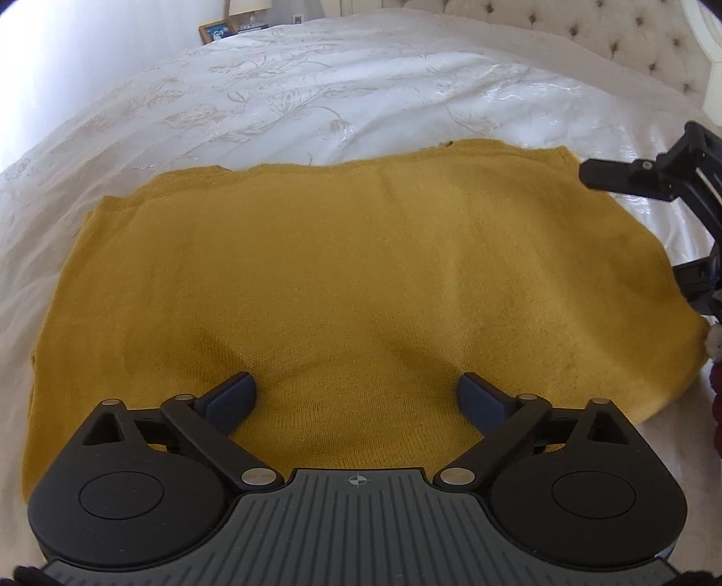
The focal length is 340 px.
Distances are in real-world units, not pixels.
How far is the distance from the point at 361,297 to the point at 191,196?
0.498 ft

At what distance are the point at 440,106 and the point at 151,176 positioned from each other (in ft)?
0.951

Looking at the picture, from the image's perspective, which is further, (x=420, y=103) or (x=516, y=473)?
(x=420, y=103)

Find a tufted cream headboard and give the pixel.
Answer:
(632, 40)

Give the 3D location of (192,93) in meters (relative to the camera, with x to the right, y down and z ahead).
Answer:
(-0.232, -0.291, 0.363)

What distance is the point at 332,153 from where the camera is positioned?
0.247m

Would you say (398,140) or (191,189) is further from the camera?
(398,140)

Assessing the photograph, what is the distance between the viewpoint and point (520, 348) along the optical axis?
0.135 m

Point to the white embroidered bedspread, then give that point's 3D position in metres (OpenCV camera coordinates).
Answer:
[315,90], at (-0.047, -0.234, 0.320)

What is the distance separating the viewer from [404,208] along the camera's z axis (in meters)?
0.199

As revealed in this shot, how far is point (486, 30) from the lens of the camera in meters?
0.606

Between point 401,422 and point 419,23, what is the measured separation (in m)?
0.936

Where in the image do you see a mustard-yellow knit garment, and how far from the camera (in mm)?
(352, 280), 164 mm

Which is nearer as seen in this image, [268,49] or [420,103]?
[420,103]

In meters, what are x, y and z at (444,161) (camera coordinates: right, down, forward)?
(0.066, -0.106, 0.234)

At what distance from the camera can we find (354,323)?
0.148 m

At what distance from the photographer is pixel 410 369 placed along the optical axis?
133mm

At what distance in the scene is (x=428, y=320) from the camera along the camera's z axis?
0.487 feet

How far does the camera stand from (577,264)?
0.165 m

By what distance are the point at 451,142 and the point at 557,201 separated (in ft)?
0.350
